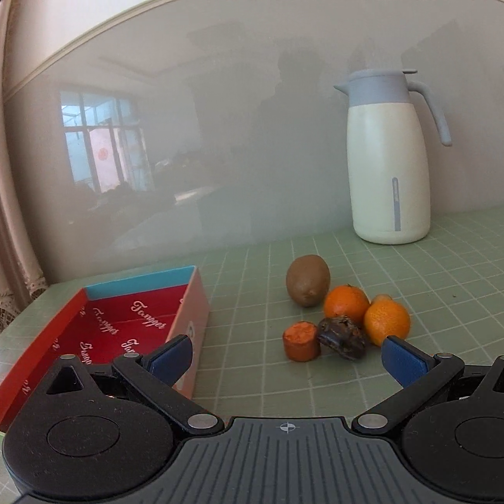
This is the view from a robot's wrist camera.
Operator: If the gripper always grabs whichever remaining object is closest to the camera, would it grab the white jug earlier than the dark wrinkled fruit @ (338,333)?
A: no B: yes
Robot: A
Operator: If we keep only the pixel columns to the right of the kiwi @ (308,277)'s center, is the white jug's center kept?
A: yes B: no
Robot: A
Operator: Suppose the image is a map with north at the bottom. Is the kiwi north of the white jug?
A: yes B: no
Robot: A
Operator: In a mirror-image copy of this picture, where would the kiwi be relative to the white jug: right or left?
A: left B: right
Robot: B
Operator: Which thirds line would the red-lined box @ (133,314) have to cross the centre of the frame to reach: right or left?
A: right B: left
Robot: A
